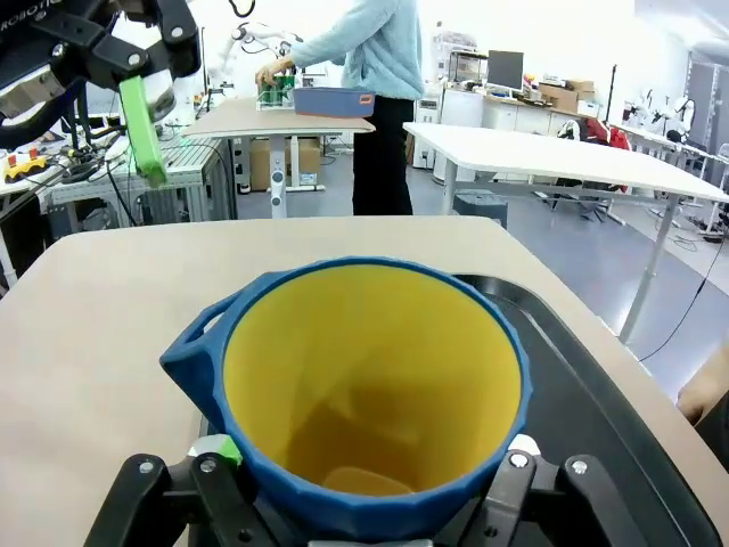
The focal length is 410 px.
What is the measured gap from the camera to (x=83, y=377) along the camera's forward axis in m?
0.246

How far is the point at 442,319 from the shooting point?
12.1 centimetres

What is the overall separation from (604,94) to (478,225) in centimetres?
431.2

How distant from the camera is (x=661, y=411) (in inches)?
9.44

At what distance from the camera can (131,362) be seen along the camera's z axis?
0.266m

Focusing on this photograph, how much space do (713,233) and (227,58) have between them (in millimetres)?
5225

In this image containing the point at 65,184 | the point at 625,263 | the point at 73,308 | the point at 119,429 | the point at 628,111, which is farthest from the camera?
the point at 628,111

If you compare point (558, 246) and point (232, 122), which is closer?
point (232, 122)

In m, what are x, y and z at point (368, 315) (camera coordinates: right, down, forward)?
(0.001, 0.010, 0.128)

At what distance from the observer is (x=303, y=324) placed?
122 millimetres

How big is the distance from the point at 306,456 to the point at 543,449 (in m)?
0.150

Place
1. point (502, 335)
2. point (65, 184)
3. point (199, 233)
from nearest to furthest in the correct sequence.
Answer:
point (502, 335)
point (199, 233)
point (65, 184)

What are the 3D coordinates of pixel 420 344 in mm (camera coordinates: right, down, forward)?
(17, 19, 128)

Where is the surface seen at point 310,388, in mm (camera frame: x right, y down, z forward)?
(-18, 35, 134)

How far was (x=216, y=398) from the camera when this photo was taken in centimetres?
8.0

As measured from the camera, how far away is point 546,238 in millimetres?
2802

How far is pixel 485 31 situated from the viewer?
11.574 ft

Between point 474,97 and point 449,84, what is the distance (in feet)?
1.377

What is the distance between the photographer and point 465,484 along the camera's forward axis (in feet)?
0.243

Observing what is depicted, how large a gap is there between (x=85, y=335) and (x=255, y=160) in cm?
288.8

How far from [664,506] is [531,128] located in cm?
382.5

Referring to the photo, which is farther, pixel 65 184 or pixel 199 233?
pixel 65 184

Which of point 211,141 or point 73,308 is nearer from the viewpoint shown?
point 73,308
